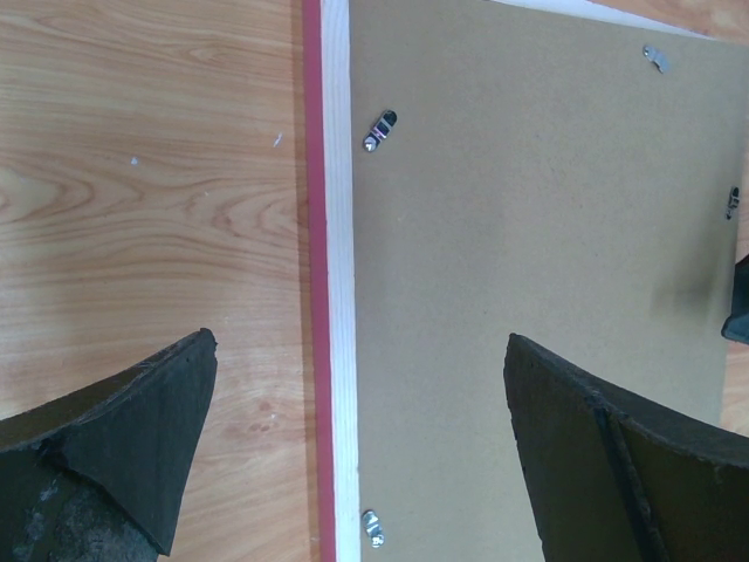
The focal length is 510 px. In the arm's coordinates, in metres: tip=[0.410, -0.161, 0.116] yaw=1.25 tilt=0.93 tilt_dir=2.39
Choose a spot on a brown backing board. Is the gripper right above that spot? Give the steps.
Brown backing board: pixel (544, 231)
Where the gripper would land: (250, 307)
Gap right in the image: about 0.187 m
Gap up in the image: about 0.041 m
Image right, in the arm's axes = (cos(yaw), sin(yaw)) = (cos(1.25), sin(1.25)) = (0.315, 0.949)
Image up, in the arm's axes = (-sin(yaw), cos(yaw)) = (-0.949, 0.315)
Move = gap right * image right + gap up * image up = 0.187 * (0.315, 0.949) + 0.041 * (-0.949, 0.315) = (0.020, 0.190) m
New position = tip + move = (0.410, -0.161) + (0.020, 0.190) = (0.430, 0.029) m
Length of the move = sqrt(0.020^2 + 0.190^2) = 0.191 m
Lined up (within 0.02 m)? 0.191 >= 0.02, so no
